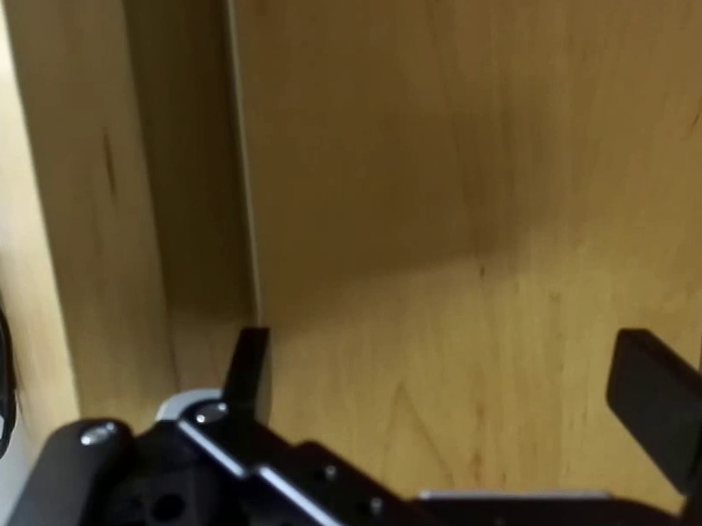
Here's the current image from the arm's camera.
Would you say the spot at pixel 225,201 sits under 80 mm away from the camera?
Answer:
nope
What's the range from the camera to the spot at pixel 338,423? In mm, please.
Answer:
180 mm
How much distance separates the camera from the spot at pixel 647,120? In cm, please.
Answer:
23.2 cm
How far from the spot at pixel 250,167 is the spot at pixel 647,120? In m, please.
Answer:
0.154 m
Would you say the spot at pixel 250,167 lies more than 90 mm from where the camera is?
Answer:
yep
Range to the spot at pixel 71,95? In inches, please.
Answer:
4.8 in
